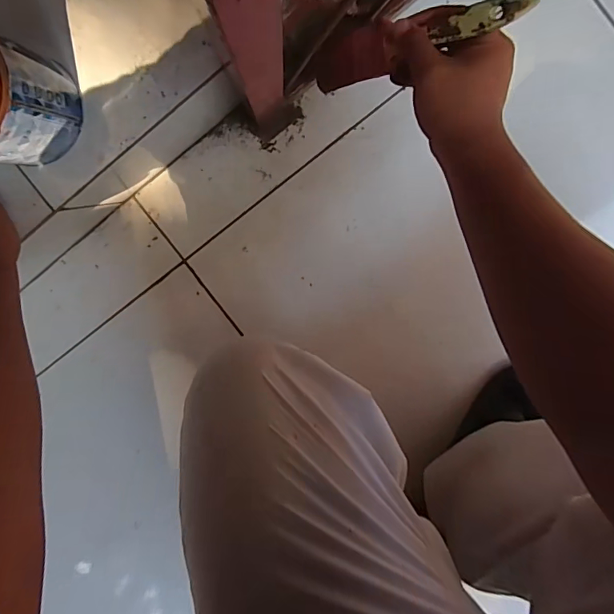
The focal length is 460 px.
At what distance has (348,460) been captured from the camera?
1.493 ft

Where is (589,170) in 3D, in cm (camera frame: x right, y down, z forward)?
(35.2, -17.8, 62.3)

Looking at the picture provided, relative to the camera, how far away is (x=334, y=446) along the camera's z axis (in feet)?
1.494

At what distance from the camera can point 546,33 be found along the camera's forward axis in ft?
1.860

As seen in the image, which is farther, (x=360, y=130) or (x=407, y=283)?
(x=407, y=283)

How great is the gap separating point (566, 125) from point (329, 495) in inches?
20.79

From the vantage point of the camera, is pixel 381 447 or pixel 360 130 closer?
pixel 381 447

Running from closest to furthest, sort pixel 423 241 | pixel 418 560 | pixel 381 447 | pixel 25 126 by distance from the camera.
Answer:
pixel 25 126, pixel 418 560, pixel 381 447, pixel 423 241

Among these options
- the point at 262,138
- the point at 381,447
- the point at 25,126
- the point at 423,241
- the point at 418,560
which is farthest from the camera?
the point at 423,241

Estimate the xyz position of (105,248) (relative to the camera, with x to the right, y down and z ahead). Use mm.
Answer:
(-286, -83, 615)

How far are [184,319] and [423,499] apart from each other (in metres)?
0.394

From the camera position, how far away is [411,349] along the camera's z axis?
0.678 m

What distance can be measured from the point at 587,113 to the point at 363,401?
0.452 metres

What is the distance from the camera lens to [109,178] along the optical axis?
1.857 feet

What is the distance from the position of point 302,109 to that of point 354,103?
0.066 meters

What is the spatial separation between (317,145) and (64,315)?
1.419 feet

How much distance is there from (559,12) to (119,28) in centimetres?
51.5

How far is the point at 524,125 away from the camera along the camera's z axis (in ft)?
2.030

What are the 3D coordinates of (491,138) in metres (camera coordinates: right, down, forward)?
(0.138, -0.129, 0.356)

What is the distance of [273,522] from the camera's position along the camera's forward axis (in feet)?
1.339

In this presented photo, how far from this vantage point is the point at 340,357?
0.671 m

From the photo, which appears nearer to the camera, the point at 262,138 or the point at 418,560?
the point at 418,560

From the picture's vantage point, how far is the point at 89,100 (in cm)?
38.6
